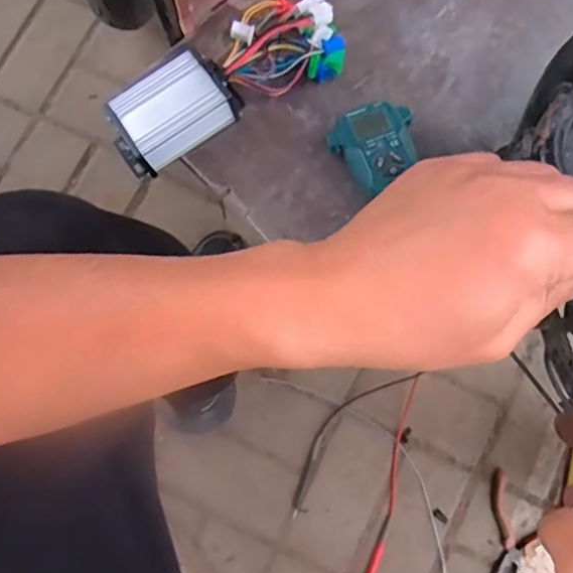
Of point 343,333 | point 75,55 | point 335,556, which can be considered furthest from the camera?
point 75,55

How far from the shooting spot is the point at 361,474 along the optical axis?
29.60 inches

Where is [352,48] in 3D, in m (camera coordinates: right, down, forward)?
(0.067, -0.234, 0.587)

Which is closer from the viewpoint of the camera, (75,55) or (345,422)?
(345,422)

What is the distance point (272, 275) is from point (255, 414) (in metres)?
0.58

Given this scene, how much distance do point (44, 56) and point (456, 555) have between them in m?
0.93

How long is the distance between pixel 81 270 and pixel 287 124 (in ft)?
1.19

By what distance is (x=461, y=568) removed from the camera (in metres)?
0.71

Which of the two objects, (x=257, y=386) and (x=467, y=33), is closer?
(x=467, y=33)

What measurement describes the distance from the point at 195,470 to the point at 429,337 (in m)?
0.62

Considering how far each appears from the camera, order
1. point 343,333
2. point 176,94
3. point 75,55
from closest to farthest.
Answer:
point 343,333, point 176,94, point 75,55

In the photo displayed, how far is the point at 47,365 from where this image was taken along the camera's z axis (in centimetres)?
24.0

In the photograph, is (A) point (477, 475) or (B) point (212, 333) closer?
(B) point (212, 333)

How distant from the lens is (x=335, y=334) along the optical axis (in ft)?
0.70

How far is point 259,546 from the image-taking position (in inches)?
29.03

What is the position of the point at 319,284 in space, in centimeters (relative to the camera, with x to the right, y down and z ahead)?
(1.3, 0.0, 21.8)

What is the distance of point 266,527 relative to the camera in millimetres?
741

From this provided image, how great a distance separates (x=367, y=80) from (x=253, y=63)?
11.0 centimetres

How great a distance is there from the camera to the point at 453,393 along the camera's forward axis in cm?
75.8

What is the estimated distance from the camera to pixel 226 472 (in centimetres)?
76.4

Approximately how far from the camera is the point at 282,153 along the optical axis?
560 millimetres

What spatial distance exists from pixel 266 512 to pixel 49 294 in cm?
59.0

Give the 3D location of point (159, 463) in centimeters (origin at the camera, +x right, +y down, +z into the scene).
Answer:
(-16.7, 23.6, 76.8)
